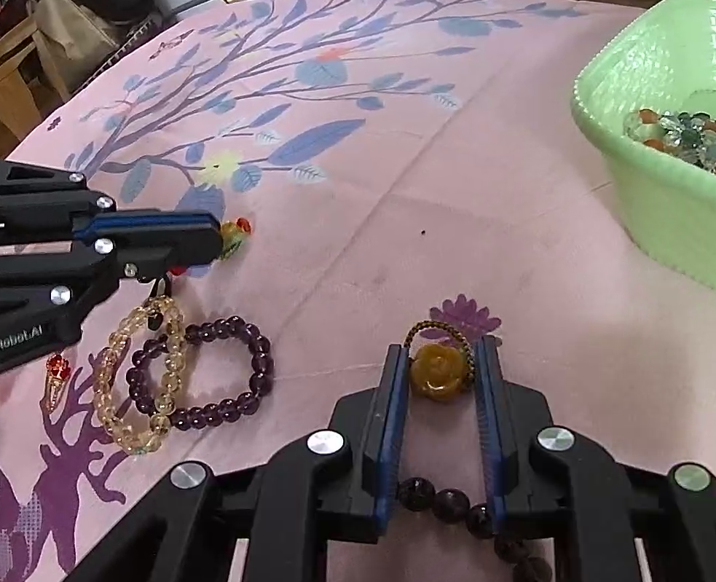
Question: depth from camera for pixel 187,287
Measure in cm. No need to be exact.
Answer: The camera is 19 cm from pixel 187,287.

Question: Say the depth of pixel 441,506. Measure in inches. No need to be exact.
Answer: It's roughly 4 in from the lens.

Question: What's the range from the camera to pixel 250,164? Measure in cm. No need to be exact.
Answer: Around 23 cm.

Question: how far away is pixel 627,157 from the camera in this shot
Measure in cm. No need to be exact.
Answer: That's 9 cm.

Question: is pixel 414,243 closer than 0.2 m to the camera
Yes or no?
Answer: yes

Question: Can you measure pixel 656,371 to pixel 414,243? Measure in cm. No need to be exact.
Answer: Approximately 9 cm.

